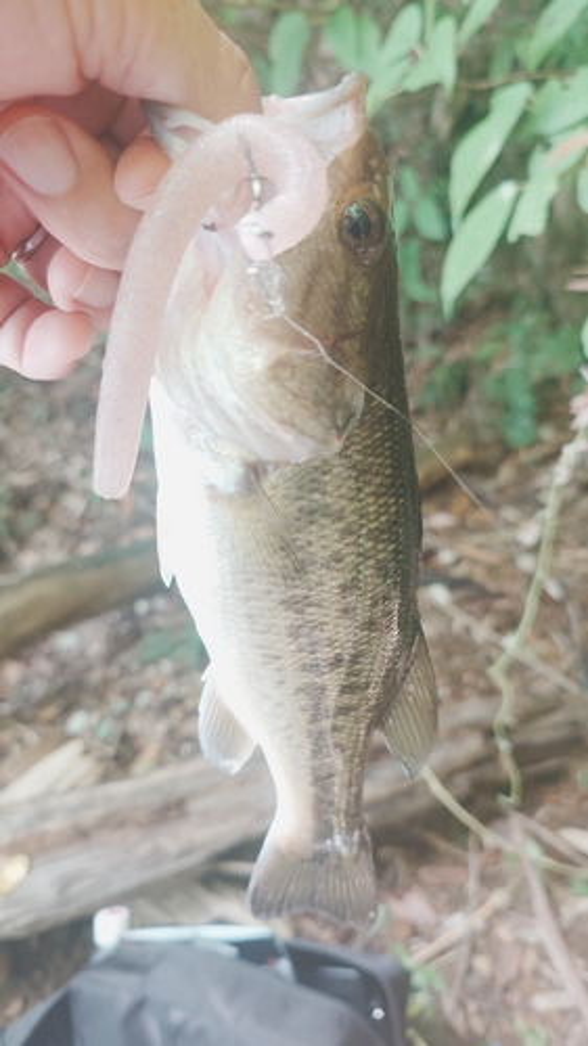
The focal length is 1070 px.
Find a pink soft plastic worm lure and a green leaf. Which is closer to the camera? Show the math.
Pink soft plastic worm lure: pixel (170, 249), depth ≈ 29.6 cm
Green leaf: pixel (484, 145), depth ≈ 46.2 cm
Comparison: 29.6 < 46.2
Closer to the camera: pink soft plastic worm lure
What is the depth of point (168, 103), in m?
0.326
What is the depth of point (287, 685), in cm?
41.2
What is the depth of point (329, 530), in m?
0.376
